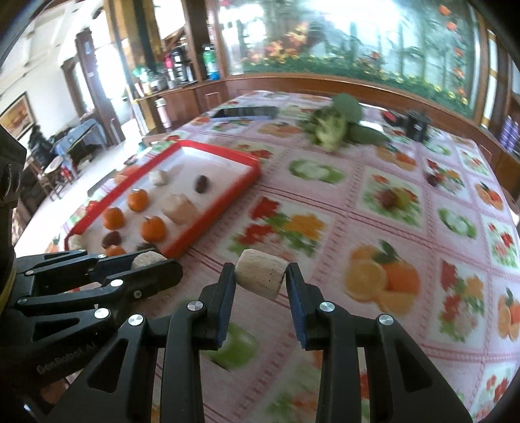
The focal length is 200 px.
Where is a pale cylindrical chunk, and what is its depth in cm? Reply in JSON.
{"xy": [259, 272], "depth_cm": 10.6}
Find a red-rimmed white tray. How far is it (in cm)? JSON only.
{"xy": [230, 170], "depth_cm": 29.9}
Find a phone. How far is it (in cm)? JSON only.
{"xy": [262, 112], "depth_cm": 44.4}
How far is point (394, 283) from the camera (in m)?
0.155
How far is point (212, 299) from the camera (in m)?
0.083
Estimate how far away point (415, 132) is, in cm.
31.7
